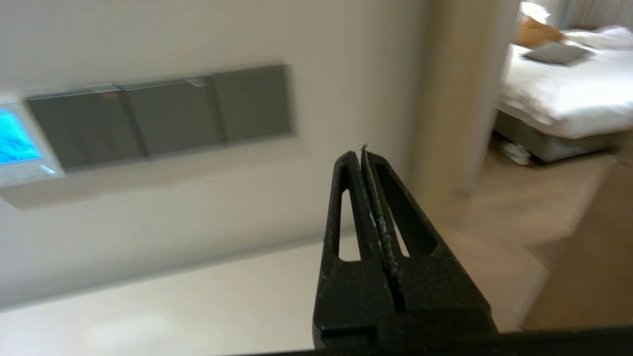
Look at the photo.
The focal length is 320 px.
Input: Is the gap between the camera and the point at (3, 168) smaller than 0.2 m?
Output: Nope.
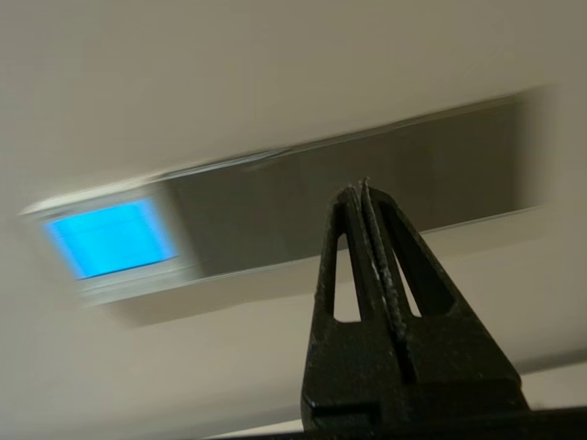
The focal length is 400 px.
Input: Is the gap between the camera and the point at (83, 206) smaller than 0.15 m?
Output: Nope.
